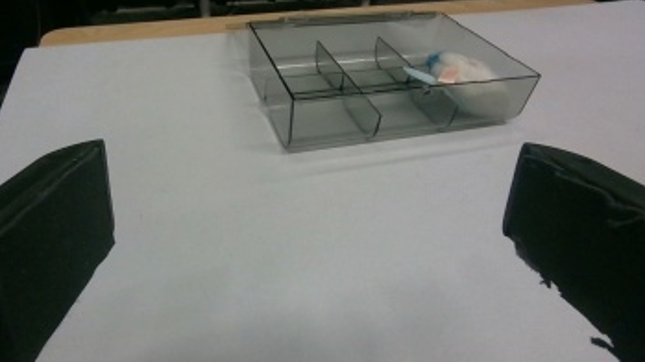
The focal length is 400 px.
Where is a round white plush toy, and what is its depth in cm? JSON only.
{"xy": [477, 91], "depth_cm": 27.0}
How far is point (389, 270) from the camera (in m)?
0.198
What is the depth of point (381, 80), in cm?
34.9
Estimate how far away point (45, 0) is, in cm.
132.1
